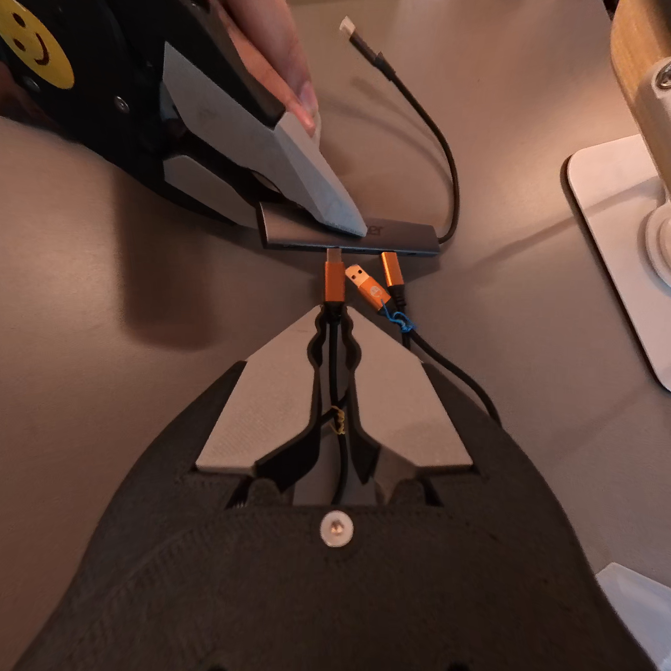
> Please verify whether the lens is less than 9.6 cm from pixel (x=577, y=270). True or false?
False.
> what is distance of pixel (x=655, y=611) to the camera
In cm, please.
16.4 cm.
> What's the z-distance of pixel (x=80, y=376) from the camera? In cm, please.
15.5 cm.
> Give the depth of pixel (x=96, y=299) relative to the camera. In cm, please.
16.1 cm.
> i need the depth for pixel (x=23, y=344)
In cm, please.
15.2 cm.
